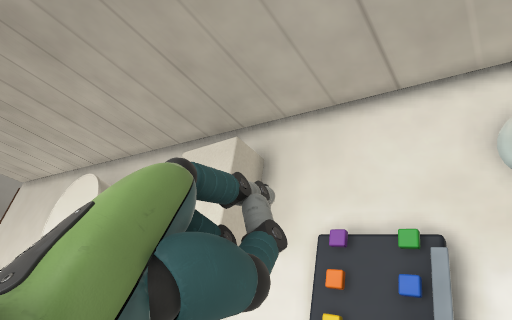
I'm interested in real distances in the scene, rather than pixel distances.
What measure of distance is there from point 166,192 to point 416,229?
0.410 meters

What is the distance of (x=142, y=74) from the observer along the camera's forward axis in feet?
2.267

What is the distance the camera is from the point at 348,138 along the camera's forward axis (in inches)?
24.19

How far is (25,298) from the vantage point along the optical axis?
0.070m

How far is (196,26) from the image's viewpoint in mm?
549

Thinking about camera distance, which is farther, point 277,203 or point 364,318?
point 277,203

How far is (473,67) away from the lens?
20.33 inches

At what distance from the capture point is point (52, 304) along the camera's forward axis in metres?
0.069

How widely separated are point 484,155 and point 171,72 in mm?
562

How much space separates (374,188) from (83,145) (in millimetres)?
947

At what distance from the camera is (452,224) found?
44.5 cm

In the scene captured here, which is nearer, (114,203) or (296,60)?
(114,203)

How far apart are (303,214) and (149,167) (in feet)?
1.610

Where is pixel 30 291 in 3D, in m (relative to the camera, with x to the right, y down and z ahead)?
(-0.049, 0.029, 0.071)

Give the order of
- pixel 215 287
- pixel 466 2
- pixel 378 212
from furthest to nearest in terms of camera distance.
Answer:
pixel 378 212, pixel 466 2, pixel 215 287

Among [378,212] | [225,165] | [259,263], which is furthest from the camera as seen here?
[225,165]

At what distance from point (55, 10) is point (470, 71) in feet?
2.325

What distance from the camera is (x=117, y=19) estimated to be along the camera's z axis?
568 mm

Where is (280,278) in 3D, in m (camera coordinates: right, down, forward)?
(0.042, 0.202, 0.558)

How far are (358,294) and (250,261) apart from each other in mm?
386

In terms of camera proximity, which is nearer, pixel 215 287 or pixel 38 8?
pixel 215 287

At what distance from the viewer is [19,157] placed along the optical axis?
4.321 feet

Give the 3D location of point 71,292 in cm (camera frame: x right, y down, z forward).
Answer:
(-4.0, 2.9, 7.2)
